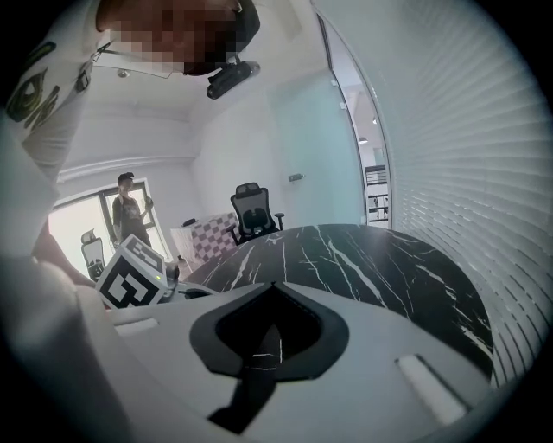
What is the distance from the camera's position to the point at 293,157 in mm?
1608

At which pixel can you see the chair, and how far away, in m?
(251, 212), 1.731 m

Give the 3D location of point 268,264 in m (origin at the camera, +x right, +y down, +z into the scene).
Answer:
(-0.026, 0.144, 0.411)

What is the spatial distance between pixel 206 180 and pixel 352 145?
8.425ft

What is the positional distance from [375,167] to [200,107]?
3.393m

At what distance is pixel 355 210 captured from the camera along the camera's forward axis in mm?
1487

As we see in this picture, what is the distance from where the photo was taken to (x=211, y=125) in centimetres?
199.3

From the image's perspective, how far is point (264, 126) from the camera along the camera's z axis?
1623 mm

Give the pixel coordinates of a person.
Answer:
[130,208]

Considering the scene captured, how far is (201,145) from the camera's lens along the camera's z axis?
2.232 meters

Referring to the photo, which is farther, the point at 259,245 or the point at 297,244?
the point at 259,245

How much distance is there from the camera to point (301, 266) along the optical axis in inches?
14.06

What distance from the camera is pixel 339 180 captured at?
4.801 feet

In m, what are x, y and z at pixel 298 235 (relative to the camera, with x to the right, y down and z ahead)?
(0.099, 0.071, 0.576)

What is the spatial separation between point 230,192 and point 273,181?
88.7cm

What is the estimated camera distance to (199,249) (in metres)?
1.188

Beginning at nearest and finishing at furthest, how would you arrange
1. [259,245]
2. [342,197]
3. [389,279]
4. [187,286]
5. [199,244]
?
[187,286], [389,279], [259,245], [199,244], [342,197]

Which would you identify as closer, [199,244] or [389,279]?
[389,279]

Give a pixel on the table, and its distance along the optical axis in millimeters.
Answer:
[371,260], 290 millimeters

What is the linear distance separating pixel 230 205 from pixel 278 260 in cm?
212.5
